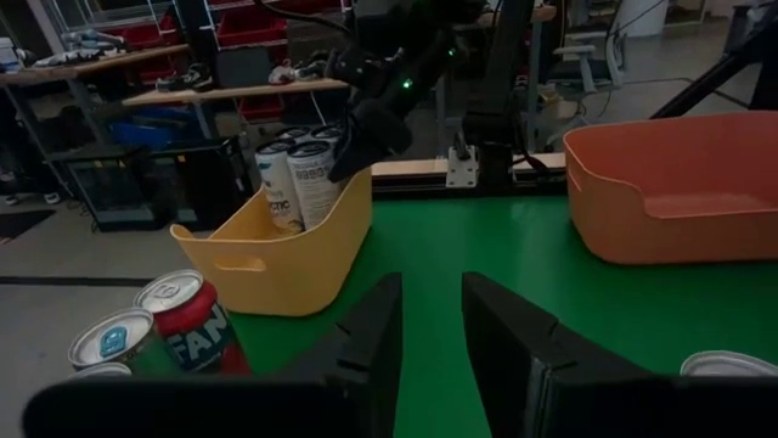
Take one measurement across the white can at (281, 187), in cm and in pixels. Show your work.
Actual size ≈ 4.2 cm
Opposite edges: (264, 190), (294, 186)
Size in the image = √((294 - 264)² + (190 - 186)²) = 30 px
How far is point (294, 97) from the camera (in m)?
3.079
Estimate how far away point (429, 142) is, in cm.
312.2
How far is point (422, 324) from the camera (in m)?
0.429
